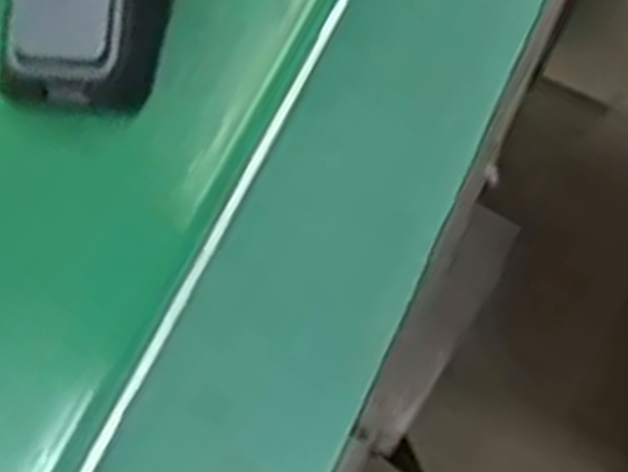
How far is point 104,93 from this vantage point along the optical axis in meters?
0.366

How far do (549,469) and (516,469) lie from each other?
2.4cm

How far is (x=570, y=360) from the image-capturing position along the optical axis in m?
1.121

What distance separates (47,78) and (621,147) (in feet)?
2.971

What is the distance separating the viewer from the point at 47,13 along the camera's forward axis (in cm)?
35.8

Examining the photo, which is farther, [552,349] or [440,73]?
[552,349]

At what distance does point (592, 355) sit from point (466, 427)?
0.134 meters

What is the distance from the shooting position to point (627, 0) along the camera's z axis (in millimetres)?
1201

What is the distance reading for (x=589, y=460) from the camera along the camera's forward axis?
42.50 inches

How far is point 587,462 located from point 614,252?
185 millimetres

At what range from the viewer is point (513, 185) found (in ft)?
3.816

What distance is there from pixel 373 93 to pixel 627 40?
694 millimetres

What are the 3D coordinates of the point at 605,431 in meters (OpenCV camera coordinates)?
(0.229, 0.153, 1.102)

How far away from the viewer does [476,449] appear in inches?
41.90

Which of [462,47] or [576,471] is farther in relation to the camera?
[576,471]

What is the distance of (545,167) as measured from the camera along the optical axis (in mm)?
1174

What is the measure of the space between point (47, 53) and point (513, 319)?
0.806 meters

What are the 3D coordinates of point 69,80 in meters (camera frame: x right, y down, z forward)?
(-0.066, -0.042, 0.364)

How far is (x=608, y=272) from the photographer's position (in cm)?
115.2

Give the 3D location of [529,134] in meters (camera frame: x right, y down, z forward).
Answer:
(0.186, -0.088, 1.185)
